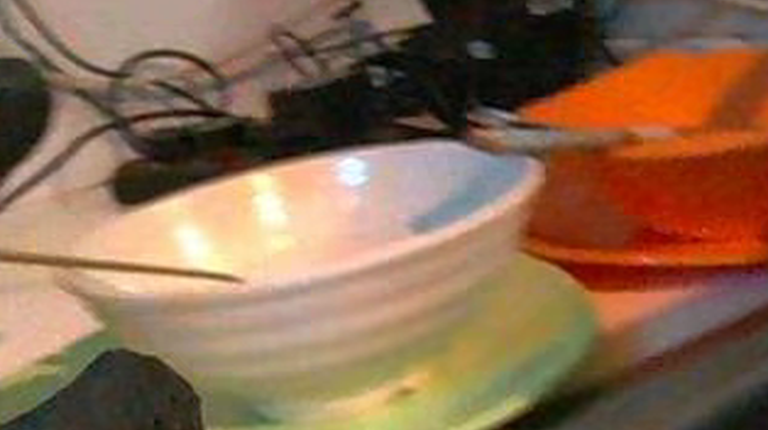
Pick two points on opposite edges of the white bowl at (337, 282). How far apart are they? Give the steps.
True size ≈ 12.4 cm
Edge pixels: (107, 323), (514, 251)
Size in the image = sqrt((514 - 107)^2 + (323 - 251)^2) = 413 px
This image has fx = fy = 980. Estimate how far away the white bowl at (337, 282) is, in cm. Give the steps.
Distance = focal length * true size / size in the image = 980 * 12.4 / 413 = 29.4 cm
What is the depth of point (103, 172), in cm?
81.3
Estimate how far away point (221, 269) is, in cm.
37.7
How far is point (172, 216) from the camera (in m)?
0.378
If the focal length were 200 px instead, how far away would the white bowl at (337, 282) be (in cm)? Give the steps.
Distance = focal length * true size / size in the image = 200 * 12.4 / 413 = 6.0 cm
